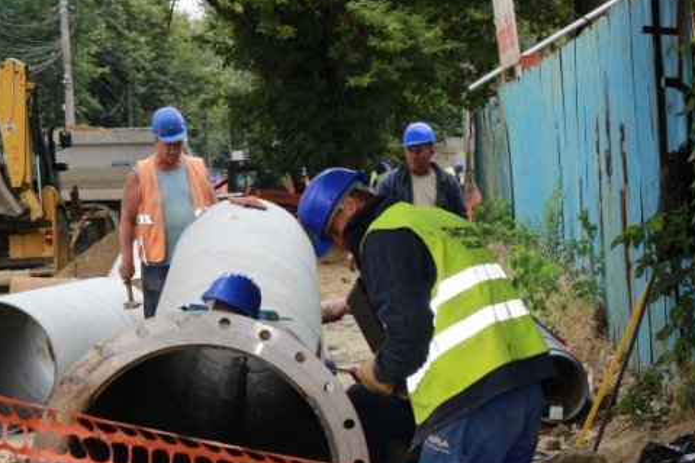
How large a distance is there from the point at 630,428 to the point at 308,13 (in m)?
17.3

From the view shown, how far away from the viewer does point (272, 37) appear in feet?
80.6

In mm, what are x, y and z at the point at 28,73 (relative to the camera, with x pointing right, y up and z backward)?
(-4235, 2097, -20184)

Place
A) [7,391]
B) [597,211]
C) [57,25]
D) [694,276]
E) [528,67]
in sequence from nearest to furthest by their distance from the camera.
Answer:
[694,276] → [7,391] → [597,211] → [528,67] → [57,25]

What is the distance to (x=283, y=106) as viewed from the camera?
2504 cm

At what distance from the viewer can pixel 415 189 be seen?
9.14m

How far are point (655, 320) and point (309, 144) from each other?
16667mm

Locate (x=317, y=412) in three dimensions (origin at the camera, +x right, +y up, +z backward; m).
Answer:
(-0.10, -0.62, -5.16)

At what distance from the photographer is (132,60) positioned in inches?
2350

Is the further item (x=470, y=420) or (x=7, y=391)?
(x=7, y=391)

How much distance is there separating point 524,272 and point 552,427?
5.33 feet

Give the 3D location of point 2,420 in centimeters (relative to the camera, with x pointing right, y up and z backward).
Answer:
(-94, -51, -408)

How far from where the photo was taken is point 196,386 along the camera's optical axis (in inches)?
277

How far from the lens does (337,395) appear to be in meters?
5.10

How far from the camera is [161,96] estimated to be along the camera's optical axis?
62689 mm

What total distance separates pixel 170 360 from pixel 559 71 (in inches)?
236

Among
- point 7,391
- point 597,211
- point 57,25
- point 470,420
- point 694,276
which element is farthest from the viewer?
point 57,25

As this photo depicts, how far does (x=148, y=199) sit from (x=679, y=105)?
2791 millimetres

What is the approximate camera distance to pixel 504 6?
1259 centimetres

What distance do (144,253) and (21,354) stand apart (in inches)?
50.6

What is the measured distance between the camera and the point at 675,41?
7.77 m

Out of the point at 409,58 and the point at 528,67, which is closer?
the point at 528,67

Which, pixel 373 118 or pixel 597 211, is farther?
pixel 373 118
